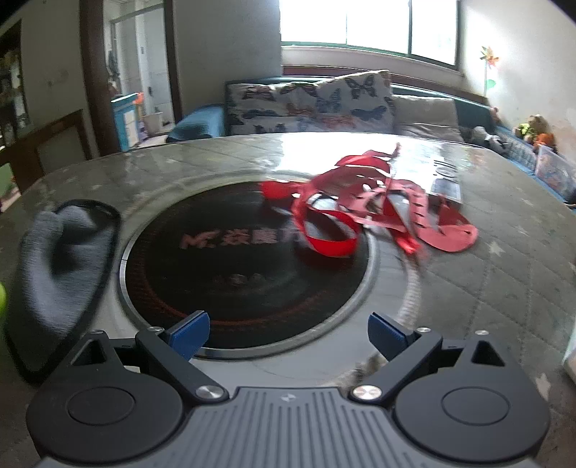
Input: How far back from the lens is the spot at column 267, row 156?
1) 61.9 centimetres
2) 33.6 centimetres
3) 18.2 centimetres
4) 9.9 centimetres
Output: 2
Input: For this image, determine the depth of the spot at column 185, row 278.
1) 4.2 centimetres
2) 17.1 centimetres
3) 8.5 centimetres
Output: 2
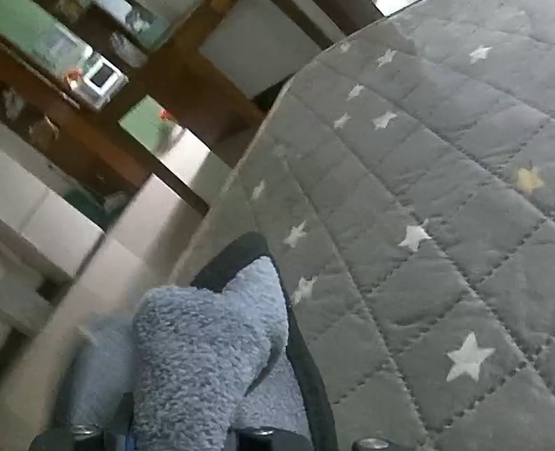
Input: How far back from the lens is the spot at column 103, row 5?
1) 148.5 centimetres
2) 277.4 centimetres
Output: 2
Input: For this image, determine the depth of the spot at column 438, row 117.
1) 65.5 centimetres
2) 41.0 centimetres
Output: 2
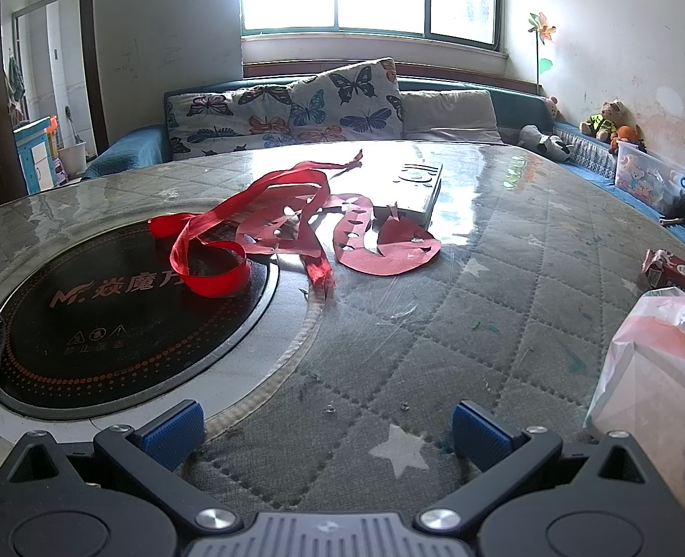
Input: How far back from the lens is the spot at column 293, row 293?
1) 15.0 centimetres
2) 22.4 centimetres
Output: 2
Input: For this image, determine the depth of the spot at column 527, row 302.
1) 69.4 centimetres
2) 22.1 centimetres
3) 39.2 centimetres
4) 123.0 centimetres
Output: 2
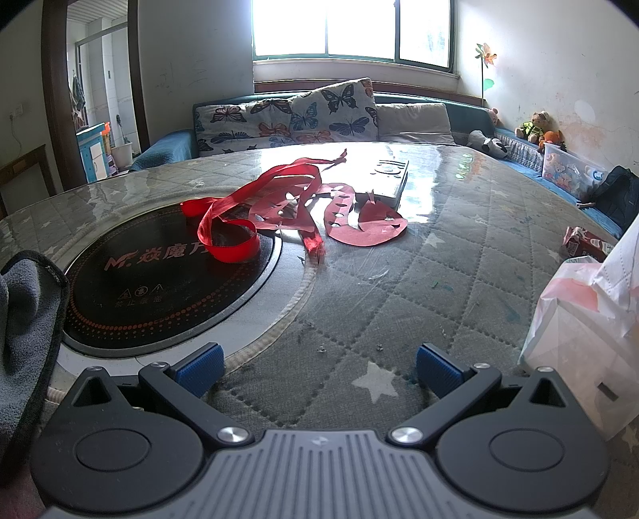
Input: How far back from the lens is the spot at column 504, row 95?
1) 98.5 centimetres
2) 172.5 centimetres
Output: 2
Input: For this image, determine the depth of the spot at column 112, row 361.
1) 14.2 centimetres
2) 20.3 centimetres
3) 6.9 centimetres
4) 9.9 centimetres
Output: 1
